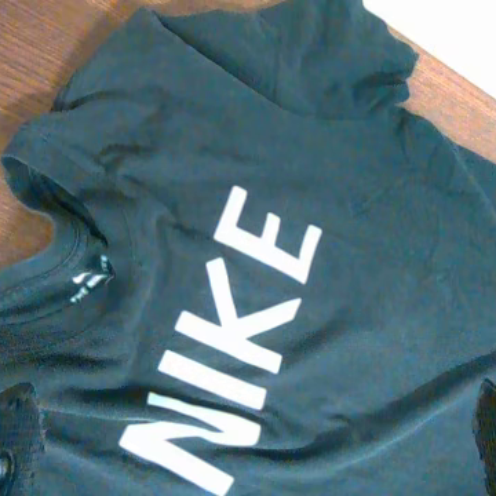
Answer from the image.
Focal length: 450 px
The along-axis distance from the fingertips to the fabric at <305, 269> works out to 0.245 meters.
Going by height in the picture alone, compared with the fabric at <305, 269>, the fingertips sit lower.
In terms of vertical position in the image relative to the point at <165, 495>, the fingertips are further up.
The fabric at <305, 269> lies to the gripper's right.
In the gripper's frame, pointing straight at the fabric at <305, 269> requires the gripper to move down.
